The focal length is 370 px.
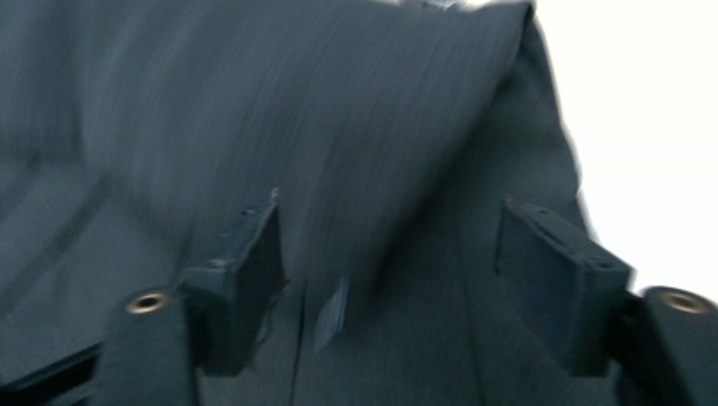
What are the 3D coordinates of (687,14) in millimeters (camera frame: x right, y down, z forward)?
(186, -107, 212)

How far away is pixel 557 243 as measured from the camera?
0.079 metres

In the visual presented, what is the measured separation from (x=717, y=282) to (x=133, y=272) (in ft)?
0.911

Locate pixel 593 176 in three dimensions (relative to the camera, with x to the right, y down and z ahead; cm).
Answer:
(11.5, -1.3, 18.3)

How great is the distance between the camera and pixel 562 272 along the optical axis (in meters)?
0.076

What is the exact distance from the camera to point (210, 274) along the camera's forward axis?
0.069 m

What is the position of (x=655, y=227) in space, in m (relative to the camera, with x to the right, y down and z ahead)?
(0.135, 0.011, 0.169)

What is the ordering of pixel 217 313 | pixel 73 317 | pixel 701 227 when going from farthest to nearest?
pixel 73 317
pixel 701 227
pixel 217 313

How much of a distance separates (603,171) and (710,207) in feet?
0.147

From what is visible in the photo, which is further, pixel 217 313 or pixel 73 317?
pixel 73 317

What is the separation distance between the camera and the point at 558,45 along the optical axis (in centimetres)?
21.7

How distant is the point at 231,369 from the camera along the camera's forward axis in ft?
0.243

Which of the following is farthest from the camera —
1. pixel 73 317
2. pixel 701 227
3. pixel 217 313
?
pixel 73 317

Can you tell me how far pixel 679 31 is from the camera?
208 mm

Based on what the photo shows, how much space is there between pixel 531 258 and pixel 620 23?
0.208 metres

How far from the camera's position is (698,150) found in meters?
0.180

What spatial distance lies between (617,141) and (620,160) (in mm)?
11

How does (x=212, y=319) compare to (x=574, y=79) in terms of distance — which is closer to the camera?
(x=212, y=319)

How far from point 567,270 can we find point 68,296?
0.241 meters

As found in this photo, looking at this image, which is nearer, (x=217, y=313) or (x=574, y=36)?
(x=217, y=313)

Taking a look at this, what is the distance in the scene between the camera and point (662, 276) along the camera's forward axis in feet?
0.529

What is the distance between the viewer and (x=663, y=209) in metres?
0.172

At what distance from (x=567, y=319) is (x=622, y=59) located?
0.647ft
